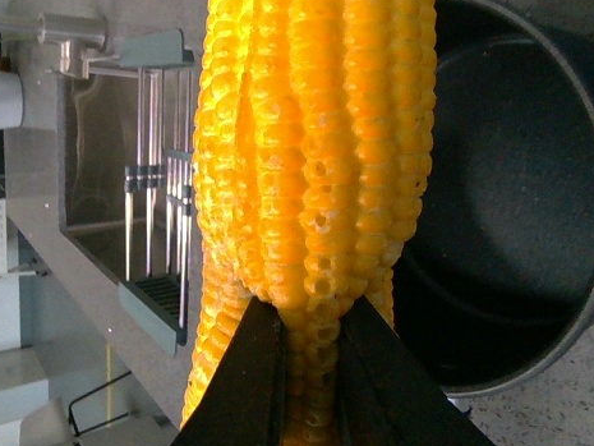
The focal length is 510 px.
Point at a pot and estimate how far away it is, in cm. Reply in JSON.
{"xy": [533, 243], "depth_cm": 24.5}
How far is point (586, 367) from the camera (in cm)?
23.1
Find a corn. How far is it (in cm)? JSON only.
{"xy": [314, 118], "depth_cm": 8.3}
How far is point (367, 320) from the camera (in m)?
0.08
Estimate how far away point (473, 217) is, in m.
0.27
